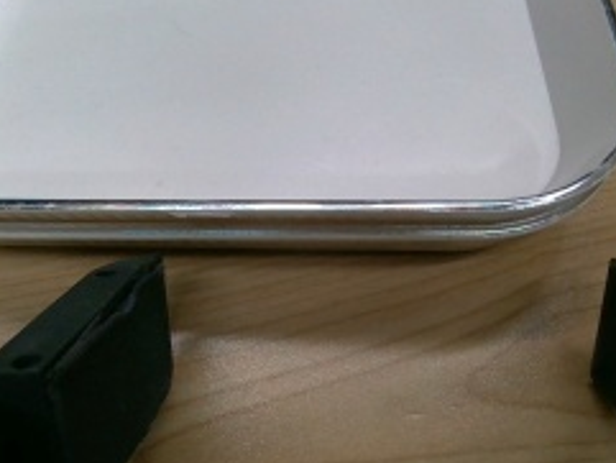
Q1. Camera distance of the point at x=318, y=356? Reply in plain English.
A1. In camera coordinates, the point at x=318, y=356 has a depth of 10.3 centimeters.

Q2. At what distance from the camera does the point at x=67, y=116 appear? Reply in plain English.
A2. The camera's distance to the point at x=67, y=116 comes out to 12.7 centimeters.

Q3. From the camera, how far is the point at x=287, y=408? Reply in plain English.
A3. The scene depth at the point at x=287, y=408 is 9.9 centimeters.

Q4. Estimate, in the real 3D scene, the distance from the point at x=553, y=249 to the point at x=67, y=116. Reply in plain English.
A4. The real-world distance between the point at x=553, y=249 and the point at x=67, y=116 is approximately 11.0 centimeters.

